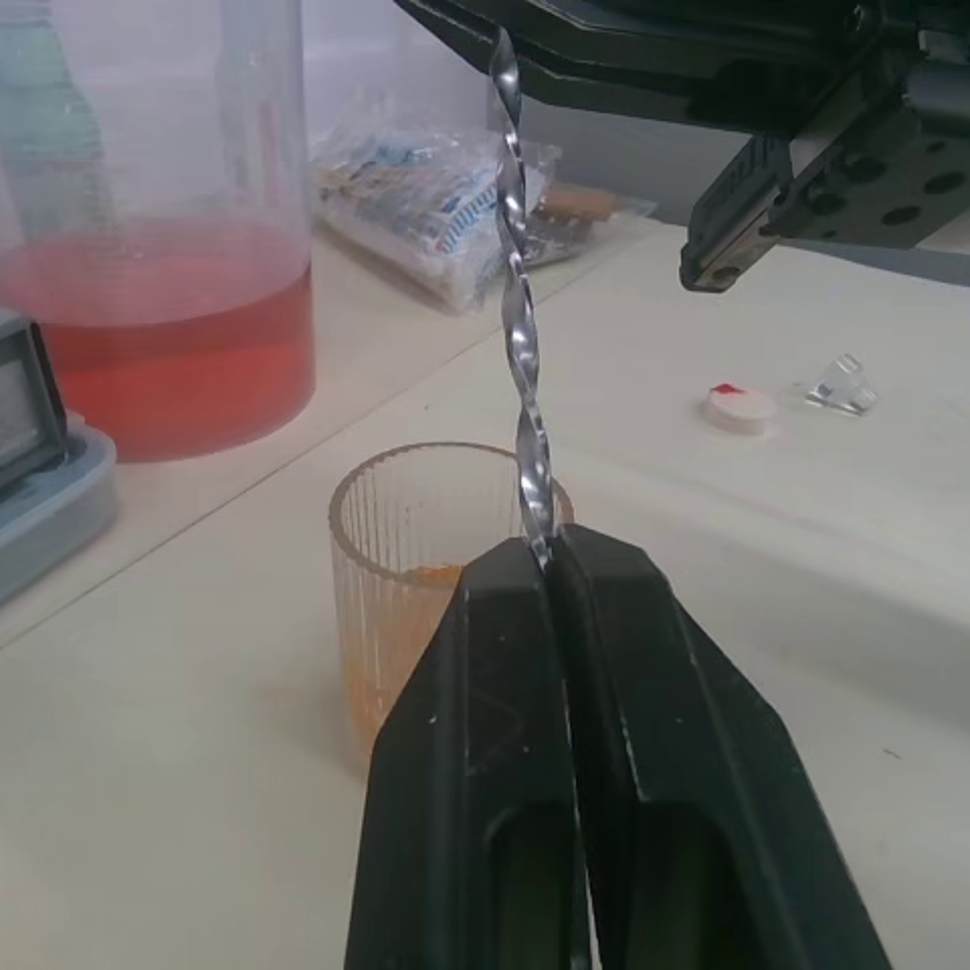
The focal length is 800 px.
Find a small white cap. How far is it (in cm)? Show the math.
Location: (736, 409)
Edge pixels: (706, 401), (775, 420)
Span in pixels = √((775 - 706)² + (420 - 401)²) = 72 px
Physical span ≈ 3.8 cm
Depth = focal length · physical span / span in pixels = 800 · 3.8 / 72 = 42.2 cm
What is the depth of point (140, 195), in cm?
33.3
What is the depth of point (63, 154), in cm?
31.7
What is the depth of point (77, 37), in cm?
29.5
